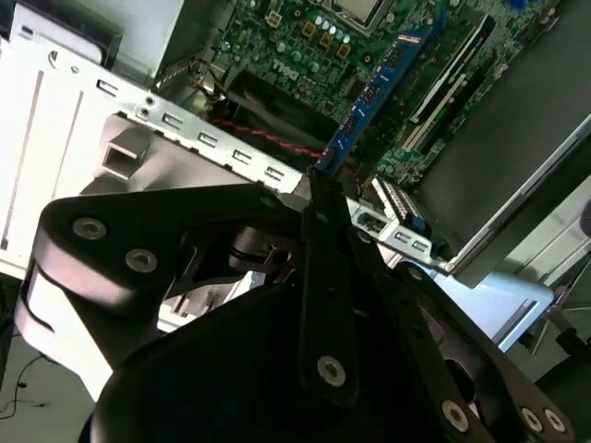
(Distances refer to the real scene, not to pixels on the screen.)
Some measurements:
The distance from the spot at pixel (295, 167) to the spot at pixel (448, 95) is 0.20 m.
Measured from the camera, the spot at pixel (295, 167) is 0.23 m away.
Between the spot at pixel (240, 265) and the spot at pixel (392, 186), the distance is 0.30 m.
